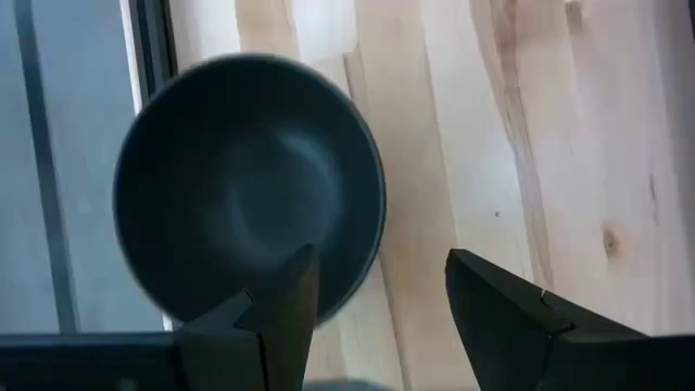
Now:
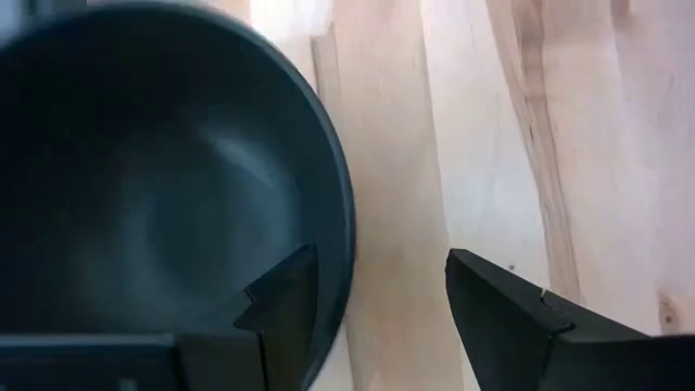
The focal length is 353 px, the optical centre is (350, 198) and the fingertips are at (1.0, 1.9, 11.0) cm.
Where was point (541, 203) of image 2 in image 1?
[517, 167]
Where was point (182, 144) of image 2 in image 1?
[263, 142]
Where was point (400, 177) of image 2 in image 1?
[413, 155]
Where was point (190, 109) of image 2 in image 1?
[268, 119]
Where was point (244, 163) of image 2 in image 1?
[306, 155]
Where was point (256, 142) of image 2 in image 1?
[314, 140]
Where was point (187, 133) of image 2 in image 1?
[265, 135]
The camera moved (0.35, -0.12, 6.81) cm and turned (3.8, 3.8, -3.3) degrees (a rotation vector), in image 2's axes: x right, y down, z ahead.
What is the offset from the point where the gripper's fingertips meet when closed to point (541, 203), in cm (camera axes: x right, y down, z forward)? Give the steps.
Match in image 1: (517, 167)
Lens distortion: small
Without the rotation = (517, 167) rotated by (-3.8, -3.8, 3.3) degrees = (490, 200)
Shift in x = 490 − 541 = -51 px
Pixels from centre = 490 − 350 = 140 px
Depth = (focal length × move right − pixels from centre × move ahead) / shift = (353 × 0.35 − 140 × 6.81) / (-51) = (123.55 − 953.4) / (-51) = -829.85 / (-51) = 16.3 cm
Right of the camera = (x − centre x) × depth / focal length = (541 − 350) × 16.3 / 353 = 8.8 cm
Down from the camera = (y − centre y) × depth / focal length = (203 − 198) × 16.3 / 353 = 0.2 cm
From the fingertips = (right, down, depth) − fingertips = (8.8, 0.2, 16.3) − (1.0, 1.9, 11.0) = (7.8, -1.7, 5.3) cm
Would closing now pinch that exact spot? no
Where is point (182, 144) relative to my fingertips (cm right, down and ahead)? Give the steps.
Match in image 1: (263, 142)
Lens distortion: small
Without the rotation = (263, 142) rotated by (-3.8, -3.8, 3.3) degrees = (241, 159)
Shift in x = 241 − 182 = 59 px
Pixels from centre = 241 − 350 = -109 px
Depth = (focal length × move right − pixels from centre × move ahead) / shift = (353 × 0.35 − (-109) × 6.81) / 59 = (123.55 − (-742.29)) / 59 = 865.84 / 59 = 14.7 cm
Right of the camera = (x − centre x) × depth / focal length = (182 − 350) × 14.7 / 353 = -7.0 cm
Down from the camera = (y − centre y) × depth / focal length = (144 − 198) × 14.7 / 353 = -2.2 cm
From the fingertips = (right, down, depth) − fingertips = (-7.0, -2.2, 14.7) − (1.0, 1.9, 11.0) = (-8.0, -4.1, 3.7) cm
Would closing now pinch that exact spot? no
